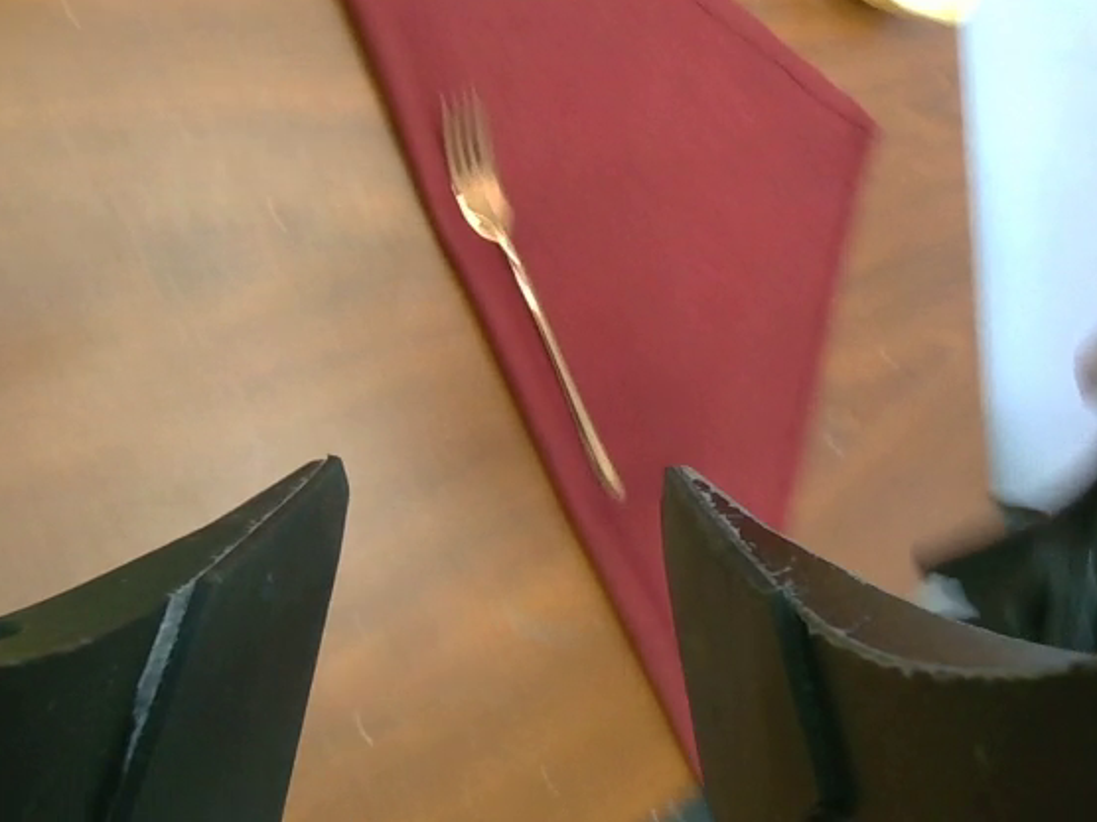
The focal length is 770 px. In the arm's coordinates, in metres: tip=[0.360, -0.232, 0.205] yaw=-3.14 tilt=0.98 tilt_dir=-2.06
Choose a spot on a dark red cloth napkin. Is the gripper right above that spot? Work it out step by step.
Dark red cloth napkin: pixel (681, 162)
Where the gripper would land: (241, 407)
Gap right in the image ≈ 0.238 m
Gap up in the image ≈ 0.128 m
Image right, in the arm's axes = (cos(yaw), sin(yaw)) = (cos(-3.14), sin(-3.14)) = (-1.000, -0.002)
Image up, in the arm's axes = (-sin(yaw), cos(yaw)) = (0.002, -1.000)
Move = gap right × image right + gap up × image up = 0.238 × (-1.000, -0.002) + 0.128 × (0.002, -1.000) = (-0.238, -0.128) m
New position = tip + move = (0.360, -0.232) + (-0.238, -0.128) = (0.122, -0.360) m
Length of the move = √((-0.238)² + (-0.128)²) = 0.270 m
Lined up (within 0.02 m)? 0.270 ≥ 0.02, so no
